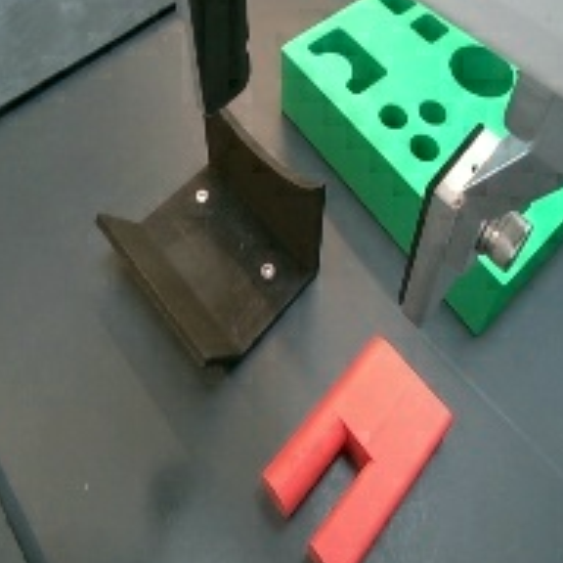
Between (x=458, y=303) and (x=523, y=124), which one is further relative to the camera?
(x=458, y=303)

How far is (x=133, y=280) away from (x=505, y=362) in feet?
0.883

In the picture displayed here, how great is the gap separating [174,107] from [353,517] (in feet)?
1.014

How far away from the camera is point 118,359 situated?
0.313 m

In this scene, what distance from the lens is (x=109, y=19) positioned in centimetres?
45.0

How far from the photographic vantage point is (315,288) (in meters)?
0.338

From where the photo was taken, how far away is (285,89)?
1.313 feet

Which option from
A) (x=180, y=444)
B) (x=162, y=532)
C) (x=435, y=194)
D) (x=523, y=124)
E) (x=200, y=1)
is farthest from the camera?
(x=180, y=444)

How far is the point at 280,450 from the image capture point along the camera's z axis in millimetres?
269

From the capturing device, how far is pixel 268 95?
1.409 ft

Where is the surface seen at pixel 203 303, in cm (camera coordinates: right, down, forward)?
(-5.4, 1.1, 32.3)

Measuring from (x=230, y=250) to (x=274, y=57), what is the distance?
19.0cm

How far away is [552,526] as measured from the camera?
0.878 ft

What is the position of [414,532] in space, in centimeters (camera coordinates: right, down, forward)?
(7.8, 11.0, 26.7)

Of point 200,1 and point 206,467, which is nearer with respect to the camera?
point 200,1

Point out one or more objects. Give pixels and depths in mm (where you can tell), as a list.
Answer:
- green mount (552, 200)
- green board (385, 95): 355 mm
- dark scooped fixture (221, 253): 342 mm

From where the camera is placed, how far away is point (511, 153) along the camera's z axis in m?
0.096

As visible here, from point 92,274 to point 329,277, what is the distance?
17.7 cm
